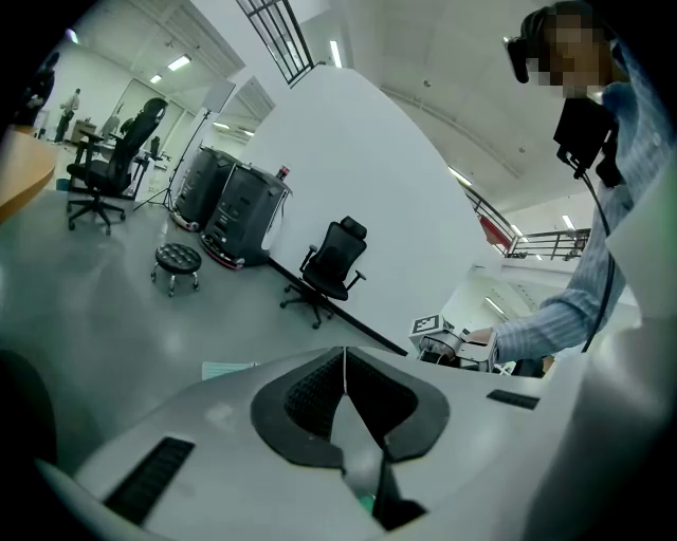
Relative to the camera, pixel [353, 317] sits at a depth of 81.9 in.
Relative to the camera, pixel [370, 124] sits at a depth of 69.2 in.
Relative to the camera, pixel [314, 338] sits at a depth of 55.2 in.
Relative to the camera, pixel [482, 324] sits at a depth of 198.2 in.
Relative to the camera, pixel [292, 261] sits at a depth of 82.9 in.
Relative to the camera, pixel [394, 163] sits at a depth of 71.0 in.
